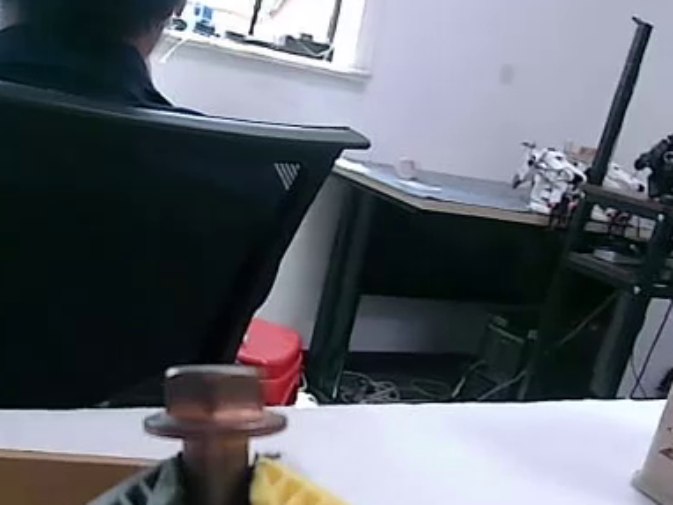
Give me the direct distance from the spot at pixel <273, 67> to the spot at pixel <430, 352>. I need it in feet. 3.0 feet
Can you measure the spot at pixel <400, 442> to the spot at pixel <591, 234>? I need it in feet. 4.6 feet
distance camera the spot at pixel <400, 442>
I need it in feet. 1.8 feet
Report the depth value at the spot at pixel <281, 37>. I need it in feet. 7.1 feet
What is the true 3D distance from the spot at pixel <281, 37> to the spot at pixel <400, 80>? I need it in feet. 1.1 feet
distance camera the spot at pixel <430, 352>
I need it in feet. 7.6 feet
